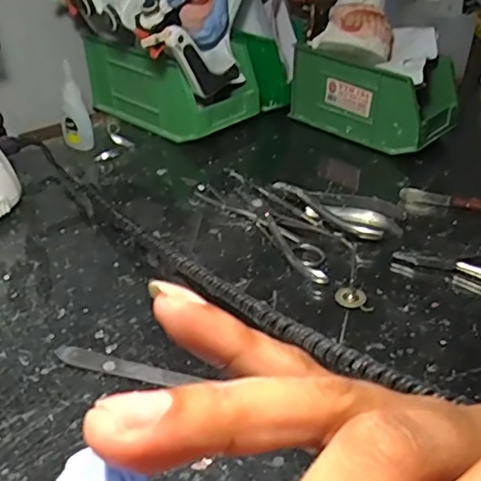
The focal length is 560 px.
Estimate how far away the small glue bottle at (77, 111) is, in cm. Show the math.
Endpoints: (64, 59), (87, 151)
Physical span: about 9.3 cm
Span in pixels = sqrt((87 - 64)^2 + (151 - 59)^2) = 95 px
Depth = focal length * physical span / span in pixels = 560 * 9.3 / 95 = 54.8 cm
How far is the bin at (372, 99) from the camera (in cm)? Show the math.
Endpoints: (291, 92), (458, 106)
Physical span: about 19.0 cm
Span in pixels = sqrt((458 - 291)^2 + (106 - 92)^2) = 168 px
Depth = focal length * physical span / span in pixels = 560 * 19.0 / 168 = 63.3 cm
